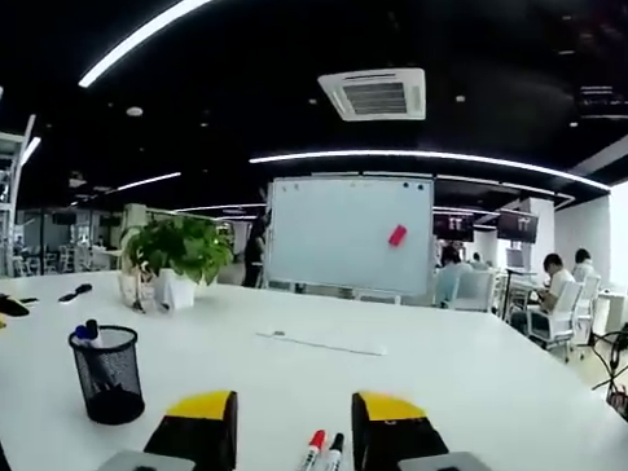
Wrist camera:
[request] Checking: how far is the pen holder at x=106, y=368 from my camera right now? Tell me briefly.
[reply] The depth of the pen holder at x=106, y=368 is 23.2 cm.
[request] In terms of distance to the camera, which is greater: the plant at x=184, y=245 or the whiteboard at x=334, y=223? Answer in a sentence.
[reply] In this photo, of the plant at x=184, y=245 and the whiteboard at x=334, y=223, the more distant one is the whiteboard.
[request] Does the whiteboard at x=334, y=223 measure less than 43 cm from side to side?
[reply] Nope.
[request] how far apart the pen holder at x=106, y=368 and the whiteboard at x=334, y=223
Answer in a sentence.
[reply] From the pen holder at x=106, y=368 to the whiteboard at x=334, y=223 it is 134.2 cm.
